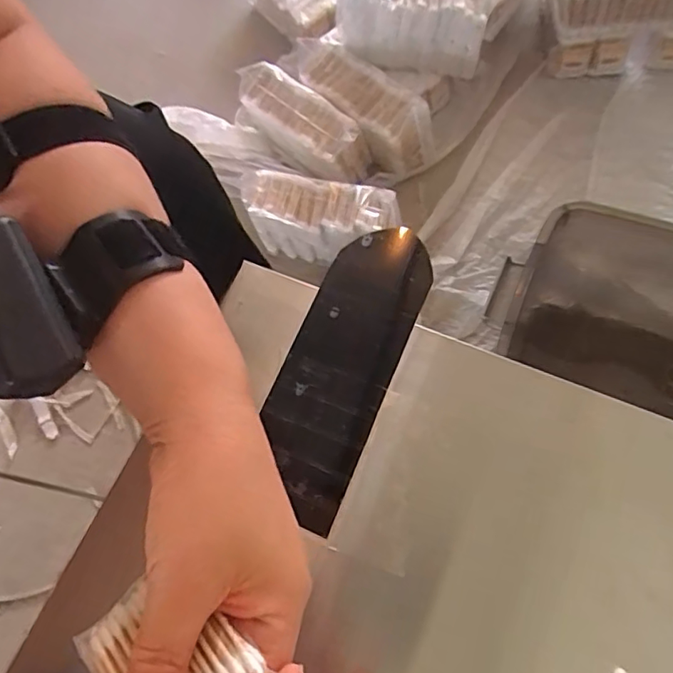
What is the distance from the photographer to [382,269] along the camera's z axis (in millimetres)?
334

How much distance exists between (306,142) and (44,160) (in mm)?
631

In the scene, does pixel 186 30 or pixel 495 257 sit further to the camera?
pixel 186 30

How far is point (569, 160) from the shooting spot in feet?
2.870

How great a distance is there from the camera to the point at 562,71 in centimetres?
94.7

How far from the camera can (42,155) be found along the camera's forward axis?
250mm

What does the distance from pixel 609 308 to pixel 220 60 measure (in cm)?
97.6

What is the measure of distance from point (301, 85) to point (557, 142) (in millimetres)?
408

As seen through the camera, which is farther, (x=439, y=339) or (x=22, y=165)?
(x=439, y=339)

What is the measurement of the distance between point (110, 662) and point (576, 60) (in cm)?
103.4

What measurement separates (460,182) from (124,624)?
2.703 feet

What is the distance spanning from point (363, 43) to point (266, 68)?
0.515ft

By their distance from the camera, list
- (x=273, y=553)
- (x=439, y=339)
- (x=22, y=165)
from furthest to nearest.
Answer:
(x=439, y=339) > (x=22, y=165) > (x=273, y=553)

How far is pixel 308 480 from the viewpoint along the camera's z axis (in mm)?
288

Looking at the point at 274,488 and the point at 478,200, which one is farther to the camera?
the point at 478,200

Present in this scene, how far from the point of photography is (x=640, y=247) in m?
0.670

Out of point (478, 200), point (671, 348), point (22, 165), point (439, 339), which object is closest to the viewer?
point (22, 165)

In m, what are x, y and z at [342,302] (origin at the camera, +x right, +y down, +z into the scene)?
(0.004, -0.019, 0.328)

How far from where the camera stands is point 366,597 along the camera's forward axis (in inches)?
10.40

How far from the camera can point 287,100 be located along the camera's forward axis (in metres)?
0.863

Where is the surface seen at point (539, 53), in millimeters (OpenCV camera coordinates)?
(339, -467, 956)

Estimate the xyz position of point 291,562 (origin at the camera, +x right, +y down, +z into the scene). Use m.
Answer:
(-0.018, 0.089, 0.211)

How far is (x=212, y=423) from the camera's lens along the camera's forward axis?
0.218m
